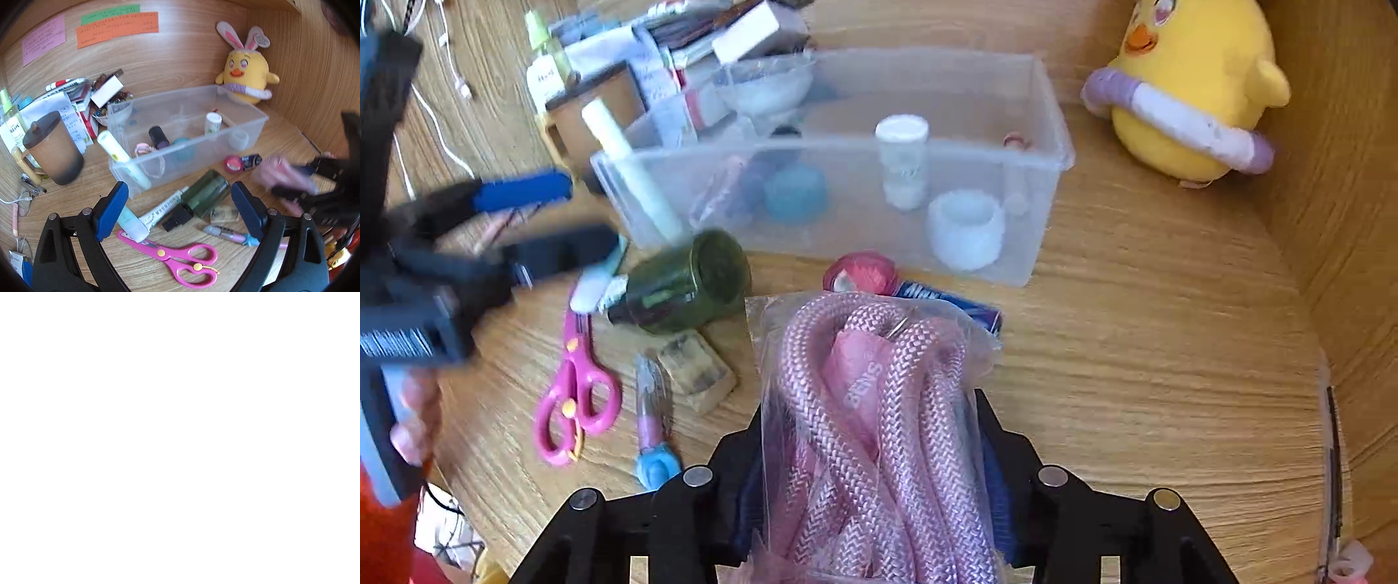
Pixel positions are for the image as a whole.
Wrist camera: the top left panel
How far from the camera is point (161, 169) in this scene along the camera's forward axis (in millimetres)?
170

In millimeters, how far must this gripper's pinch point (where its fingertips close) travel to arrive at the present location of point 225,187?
57

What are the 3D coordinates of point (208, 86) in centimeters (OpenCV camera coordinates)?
(6.7, -13.8, 30.2)

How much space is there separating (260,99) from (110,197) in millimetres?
377

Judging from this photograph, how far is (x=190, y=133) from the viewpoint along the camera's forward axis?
0.951ft

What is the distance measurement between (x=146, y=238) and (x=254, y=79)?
1.348 ft

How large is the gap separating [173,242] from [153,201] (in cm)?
6.6

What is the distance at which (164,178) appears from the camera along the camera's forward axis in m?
0.191

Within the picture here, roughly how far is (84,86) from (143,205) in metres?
0.262

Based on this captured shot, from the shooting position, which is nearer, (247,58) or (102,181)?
(102,181)

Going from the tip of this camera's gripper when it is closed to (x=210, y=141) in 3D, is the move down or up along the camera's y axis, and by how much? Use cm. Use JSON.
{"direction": "up", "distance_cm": 4.0}

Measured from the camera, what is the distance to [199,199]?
144mm

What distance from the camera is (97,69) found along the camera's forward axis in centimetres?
26.3

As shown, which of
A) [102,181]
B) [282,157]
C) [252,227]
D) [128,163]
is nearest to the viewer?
[252,227]

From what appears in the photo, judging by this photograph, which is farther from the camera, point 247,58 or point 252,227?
point 247,58

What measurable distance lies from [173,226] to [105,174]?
14.8 cm

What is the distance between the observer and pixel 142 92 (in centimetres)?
35.9

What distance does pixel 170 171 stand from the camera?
182mm

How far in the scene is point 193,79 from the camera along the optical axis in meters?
0.402

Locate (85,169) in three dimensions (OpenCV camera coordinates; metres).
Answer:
(-0.182, 0.046, 0.219)

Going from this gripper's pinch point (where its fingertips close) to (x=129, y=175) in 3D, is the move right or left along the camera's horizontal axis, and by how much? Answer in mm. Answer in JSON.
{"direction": "left", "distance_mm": 58}

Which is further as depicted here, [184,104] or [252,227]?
[184,104]

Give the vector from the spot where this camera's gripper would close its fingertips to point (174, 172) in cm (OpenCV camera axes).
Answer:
(-0.8, 0.3, 5.9)

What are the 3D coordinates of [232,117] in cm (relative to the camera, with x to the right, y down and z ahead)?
(12.1, -6.5, 30.0)

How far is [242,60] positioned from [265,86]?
0.106 m

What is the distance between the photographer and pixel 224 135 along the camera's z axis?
0.592ft

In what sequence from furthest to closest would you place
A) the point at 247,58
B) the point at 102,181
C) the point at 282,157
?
the point at 247,58 > the point at 102,181 > the point at 282,157
